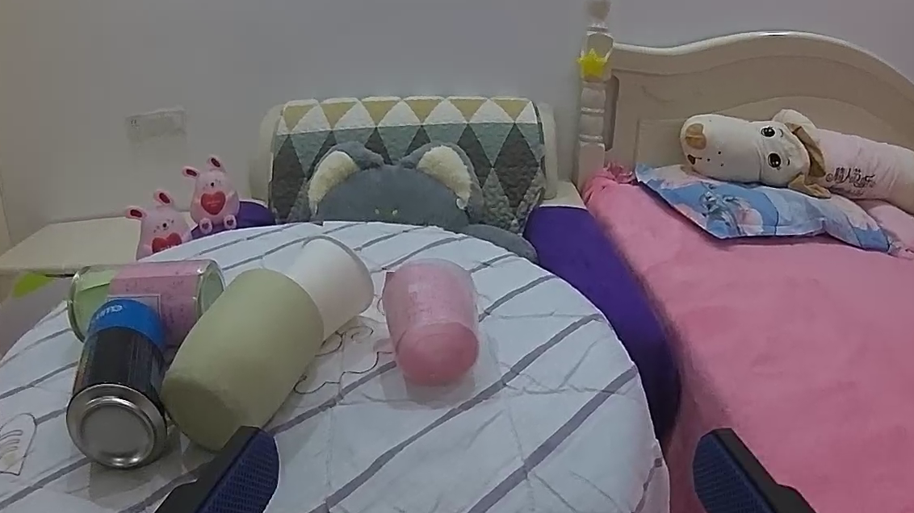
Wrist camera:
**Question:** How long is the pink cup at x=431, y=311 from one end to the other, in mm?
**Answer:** Roughly 85 millimetres

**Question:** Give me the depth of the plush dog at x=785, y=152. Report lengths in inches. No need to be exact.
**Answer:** Roughly 41 inches

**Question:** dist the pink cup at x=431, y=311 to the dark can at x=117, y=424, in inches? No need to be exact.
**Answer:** Roughly 8 inches

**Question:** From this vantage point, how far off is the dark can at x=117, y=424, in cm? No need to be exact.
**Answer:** Roughly 21 centimetres

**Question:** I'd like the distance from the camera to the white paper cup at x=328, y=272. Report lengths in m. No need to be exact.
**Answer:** Roughly 0.33 metres

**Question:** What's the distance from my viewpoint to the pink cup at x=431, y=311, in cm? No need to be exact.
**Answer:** Roughly 31 centimetres

